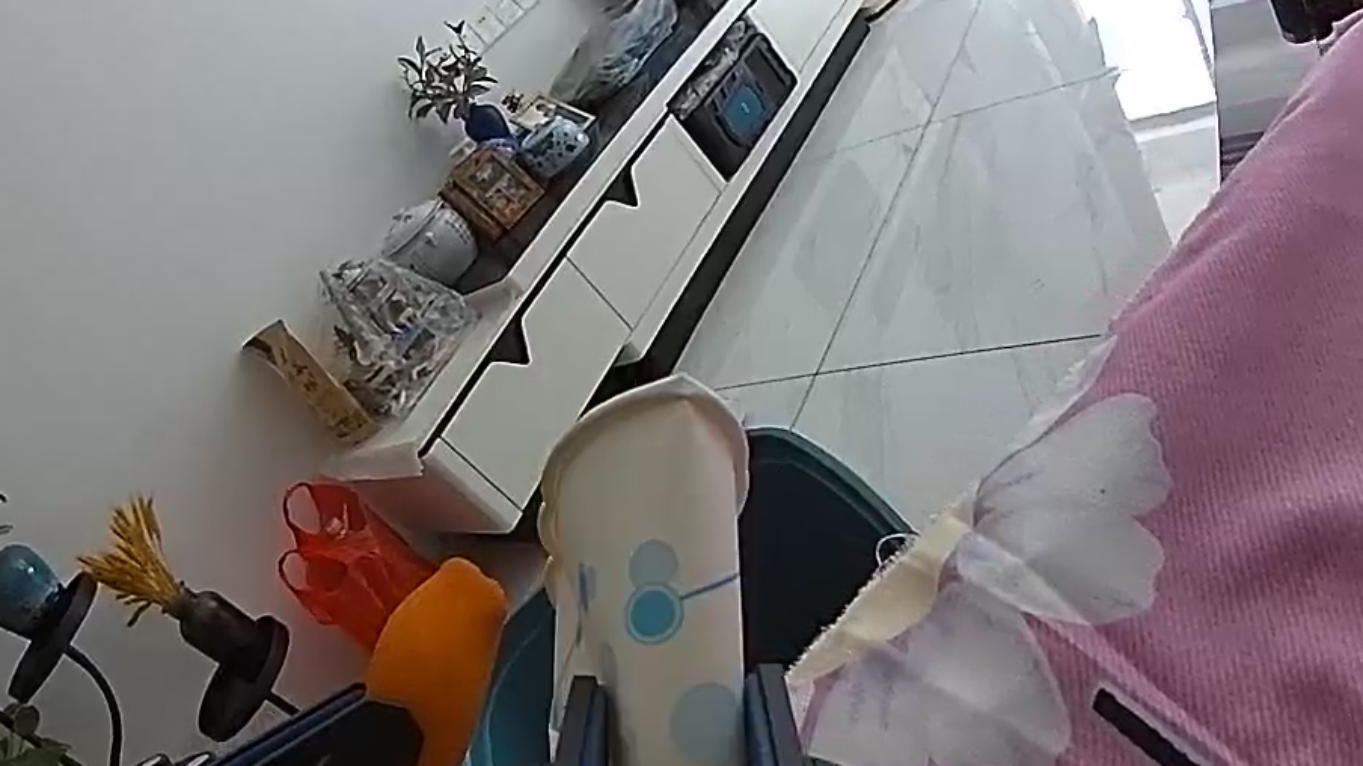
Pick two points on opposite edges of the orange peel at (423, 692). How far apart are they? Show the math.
Real size ~ 2.9 cm
Edge pixels: (363, 672), (481, 711)
Size in pixels = sqrt((481 - 363)**2 + (711 - 672)**2) = 124 px
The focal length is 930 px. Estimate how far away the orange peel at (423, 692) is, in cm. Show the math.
Depth = focal length * real size / size in pixels = 930 * 2.9 / 124 = 21.8 cm
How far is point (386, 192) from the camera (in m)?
1.83
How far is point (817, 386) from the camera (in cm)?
154.5
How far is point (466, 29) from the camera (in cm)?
195.6
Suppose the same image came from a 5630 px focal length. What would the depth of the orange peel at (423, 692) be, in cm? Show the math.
Depth = focal length * real size / size in pixels = 5630 * 2.9 / 124 = 131.7 cm
